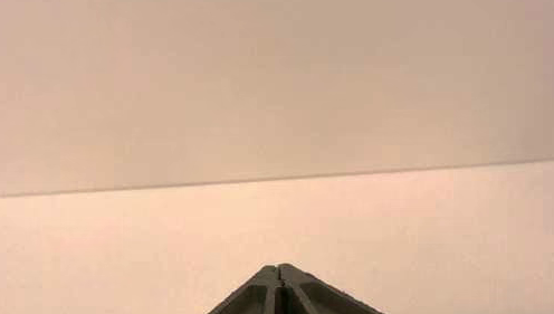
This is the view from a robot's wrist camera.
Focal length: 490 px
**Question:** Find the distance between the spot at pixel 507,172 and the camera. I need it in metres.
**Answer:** The camera is 0.744 metres from the spot at pixel 507,172.

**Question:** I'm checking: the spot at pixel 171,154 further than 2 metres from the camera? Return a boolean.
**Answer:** false

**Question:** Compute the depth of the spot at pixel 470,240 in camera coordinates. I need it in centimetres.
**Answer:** The camera is 62.9 centimetres from the spot at pixel 470,240.

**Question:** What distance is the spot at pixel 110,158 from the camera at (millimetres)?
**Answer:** About 629 millimetres from the camera.

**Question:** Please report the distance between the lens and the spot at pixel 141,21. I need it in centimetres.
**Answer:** About 53.4 centimetres from the camera.

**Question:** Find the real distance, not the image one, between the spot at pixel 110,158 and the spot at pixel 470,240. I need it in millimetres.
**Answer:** I'd say 481 millimetres.

